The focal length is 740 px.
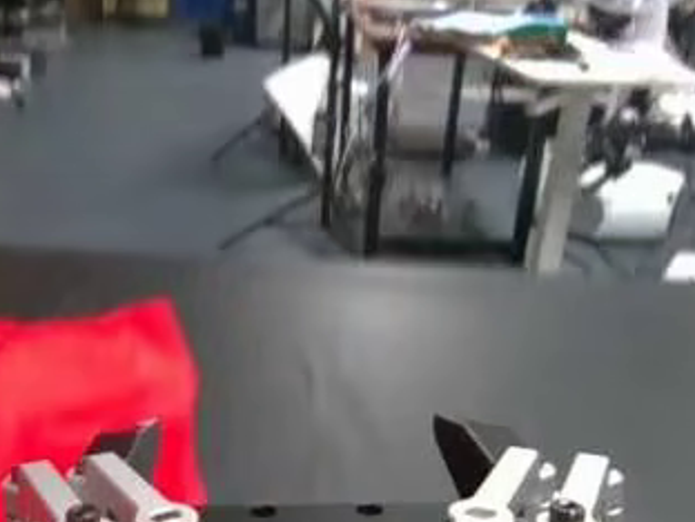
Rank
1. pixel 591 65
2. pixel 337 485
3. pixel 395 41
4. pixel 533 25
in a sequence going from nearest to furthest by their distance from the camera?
pixel 337 485 → pixel 591 65 → pixel 533 25 → pixel 395 41

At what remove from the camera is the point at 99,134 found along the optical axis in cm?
373.2

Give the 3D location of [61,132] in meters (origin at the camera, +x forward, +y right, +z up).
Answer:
(3.742, -1.524, 0.680)

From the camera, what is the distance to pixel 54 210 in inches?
109.56

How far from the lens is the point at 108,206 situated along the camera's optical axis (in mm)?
2856

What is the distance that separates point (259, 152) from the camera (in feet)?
11.732

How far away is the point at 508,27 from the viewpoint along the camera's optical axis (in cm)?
172.4

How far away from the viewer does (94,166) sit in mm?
3295

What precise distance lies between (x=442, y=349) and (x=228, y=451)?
0.178 m

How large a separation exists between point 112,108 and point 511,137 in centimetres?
225.8

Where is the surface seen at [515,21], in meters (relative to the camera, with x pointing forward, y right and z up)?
(1.853, 0.406, 0.588)

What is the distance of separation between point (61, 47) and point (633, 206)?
4.800m

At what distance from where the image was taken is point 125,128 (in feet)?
12.595

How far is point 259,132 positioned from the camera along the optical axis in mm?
3859

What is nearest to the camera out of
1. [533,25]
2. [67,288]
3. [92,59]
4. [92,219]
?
[67,288]

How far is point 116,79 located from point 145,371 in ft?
15.881

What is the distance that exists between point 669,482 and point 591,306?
0.629 feet

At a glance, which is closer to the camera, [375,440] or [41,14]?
[375,440]

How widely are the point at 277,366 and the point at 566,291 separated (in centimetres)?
25.6

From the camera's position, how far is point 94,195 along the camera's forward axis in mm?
2950

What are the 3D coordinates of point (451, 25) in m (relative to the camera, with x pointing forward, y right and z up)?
(1.853, 0.250, 0.582)

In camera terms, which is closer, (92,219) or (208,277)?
(208,277)

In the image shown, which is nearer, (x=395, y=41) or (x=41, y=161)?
(x=395, y=41)
